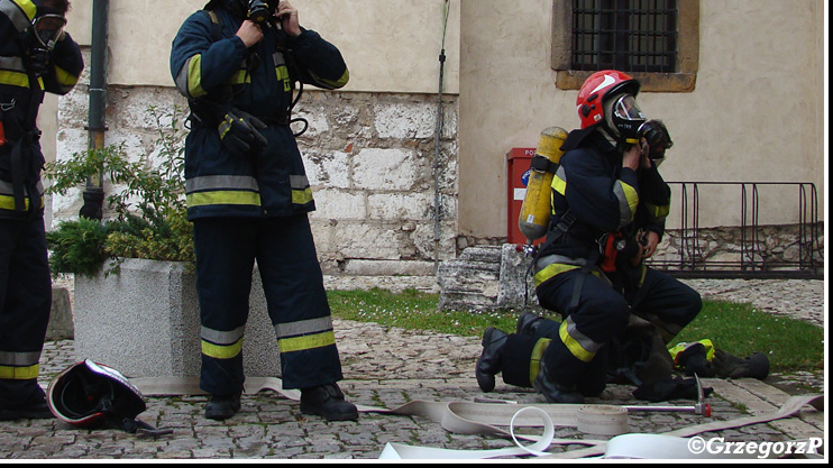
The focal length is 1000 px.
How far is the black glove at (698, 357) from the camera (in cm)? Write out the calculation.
Edges: (676, 359), (712, 359)
Real span ~ 18.0 cm
Span in pixels = 712 - 676 = 36 px
Distance from the camera = focal length * real span / span in pixels = 1000 * 18.0 / 36 = 500.0 cm
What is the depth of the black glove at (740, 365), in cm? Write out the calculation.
Edges: (712, 363), (770, 367)
Real span ~ 28.9 cm
Span in pixels = sqrt((770 - 712)**2 + (367 - 363)**2) = 58 px
Distance from the camera = focal length * real span / span in pixels = 1000 * 28.9 / 58 = 498.3 cm
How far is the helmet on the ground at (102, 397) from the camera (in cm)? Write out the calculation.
Edges: (46, 395), (143, 396)
Real span ~ 38.1 cm
Span in pixels = sqrt((143 - 46)**2 + (396 - 395)**2) = 97 px
Distance from the camera = focal length * real span / span in pixels = 1000 * 38.1 / 97 = 392.8 cm
